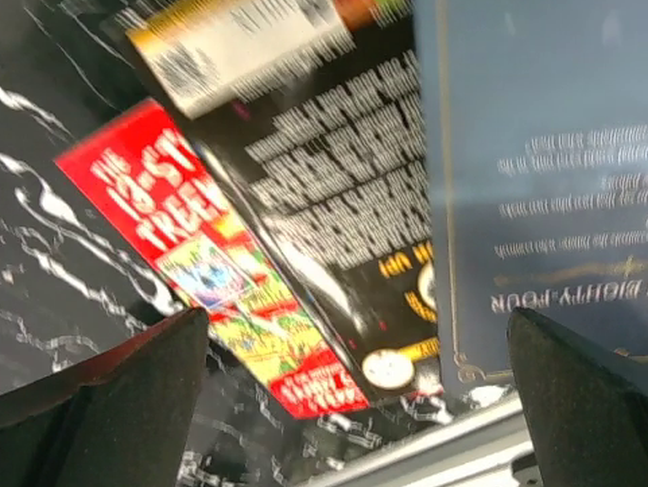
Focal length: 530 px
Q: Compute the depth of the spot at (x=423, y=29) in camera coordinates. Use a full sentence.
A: Seen from the camera, the spot at (x=423, y=29) lies at a depth of 0.152 m.
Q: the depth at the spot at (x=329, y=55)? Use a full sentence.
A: As far as I can tell, the spot at (x=329, y=55) is 0.170 m from the camera.
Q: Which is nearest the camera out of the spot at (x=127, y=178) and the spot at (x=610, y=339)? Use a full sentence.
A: Comparing the spot at (x=127, y=178) with the spot at (x=610, y=339), the nearer to the camera is the spot at (x=610, y=339).
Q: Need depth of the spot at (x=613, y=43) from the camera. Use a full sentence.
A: The spot at (x=613, y=43) appears at a camera distance of 0.145 m.
